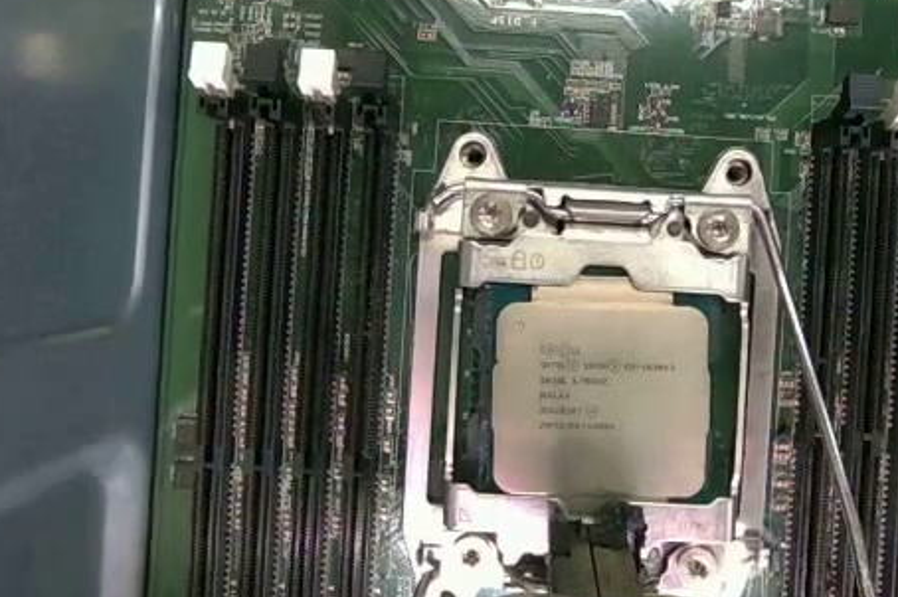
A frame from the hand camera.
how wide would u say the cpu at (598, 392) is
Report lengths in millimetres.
Approx. 44 millimetres.
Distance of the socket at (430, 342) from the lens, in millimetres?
Approx. 163 millimetres.
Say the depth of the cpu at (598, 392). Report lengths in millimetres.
Approx. 157 millimetres.
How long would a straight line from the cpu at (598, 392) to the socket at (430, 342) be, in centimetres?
Approx. 3.6 centimetres.
